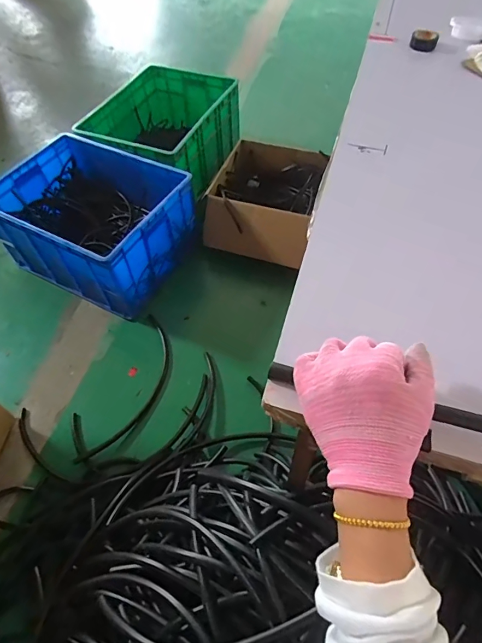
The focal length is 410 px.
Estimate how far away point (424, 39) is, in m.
0.69
